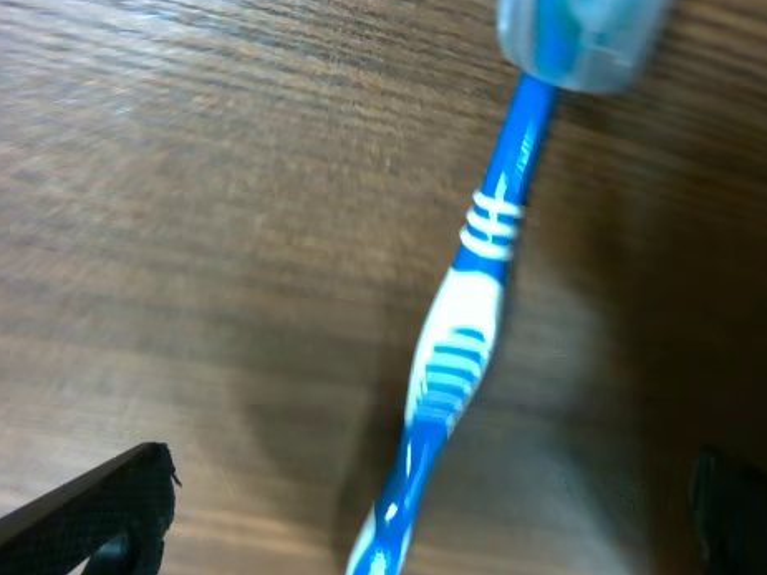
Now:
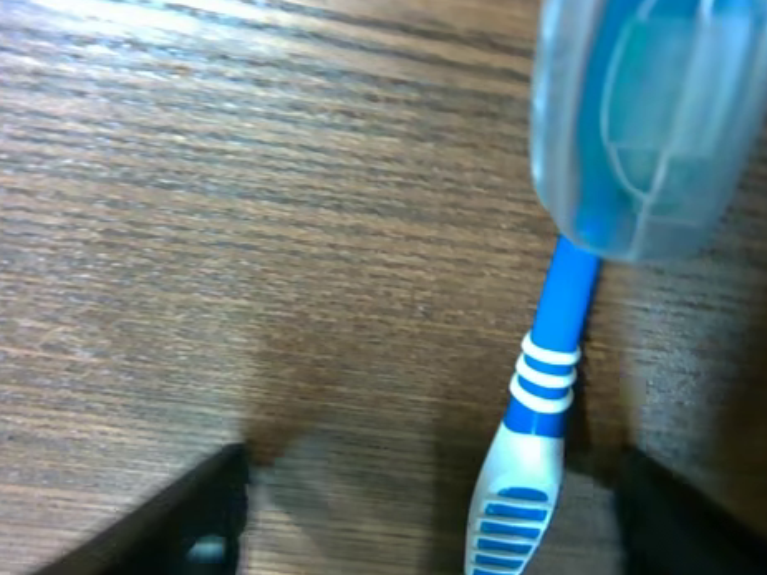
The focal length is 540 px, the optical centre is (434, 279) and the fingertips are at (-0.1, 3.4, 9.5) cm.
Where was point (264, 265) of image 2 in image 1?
[250, 108]
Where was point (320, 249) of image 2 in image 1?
[304, 96]
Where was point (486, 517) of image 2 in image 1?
[430, 360]
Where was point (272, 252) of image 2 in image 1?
[259, 95]
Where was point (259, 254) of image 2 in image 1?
[247, 95]
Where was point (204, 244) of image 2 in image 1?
[194, 82]
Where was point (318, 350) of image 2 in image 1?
[290, 199]
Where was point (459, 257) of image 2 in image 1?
[426, 116]
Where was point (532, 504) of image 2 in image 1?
[471, 346]
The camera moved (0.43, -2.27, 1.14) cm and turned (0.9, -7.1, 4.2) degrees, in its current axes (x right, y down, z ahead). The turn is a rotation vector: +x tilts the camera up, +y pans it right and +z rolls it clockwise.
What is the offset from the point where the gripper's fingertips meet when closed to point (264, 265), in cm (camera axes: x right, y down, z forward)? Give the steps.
In image 1: (250, 108)
Lens distortion: small
With the camera's turn undone = (250, 108) rotated by (-0.9, 7.1, -4.2) degrees = (312, 134)
Parallax in y = 134 − 265 = -131 px
Pixels from centre = 134 − 279 = -145 px
Depth = (focal length × move down − pixels from centre × move ahead) / parallax = (540 × (-2.27) − (-145) × 1.14) / (-131) = (-1225.8 − (-165.3)) / (-131) = -1060.5 / (-131) = 8.1 cm
Right of the camera = (x − centre x) × depth / focal length = (264 − 434) × 8.1 / 540 = -2.5 cm
Down from the camera = (y − centre y) × depth / focal length = (265 − 279) × 8.1 / 540 = -0.2 cm
Offset = (right, down, depth) − fingertips = (-2.5, -0.2, 8.1) − (-0.1, 3.4, 9.5) = (-2.4, -3.6, -1.4) cm
Between the fingers? no
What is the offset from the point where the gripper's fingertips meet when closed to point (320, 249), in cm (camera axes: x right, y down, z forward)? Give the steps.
In image 1: (304, 96)
Lens distortion: small
With the camera's turn undone = (304, 96) rotated by (-0.9, 7.1, -4.2) degrees = (361, 117)
Parallax in y = 117 − 249 = -132 px
Pixels from centre = 117 − 279 = -162 px
Depth = (focal length × move down − pixels from centre × move ahead) / parallax = (540 × (-2.27) − (-162) × 1.14) / (-132) = (-1225.8 − (-184.68)) / (-132) = -1041.12 / (-132) = 7.9 cm
Right of the camera = (x − centre x) × depth / focal length = (320 − 434) × 7.9 / 540 = -1.7 cm
Down from the camera = (y − centre y) × depth / focal length = (249 − 279) × 7.9 / 540 = -0.4 cm
Offset = (right, down, depth) − fingertips = (-1.7, -0.4, 7.9) − (-0.1, 3.4, 9.5) = (-1.6, -3.8, -1.6) cm
Between the fingers? no
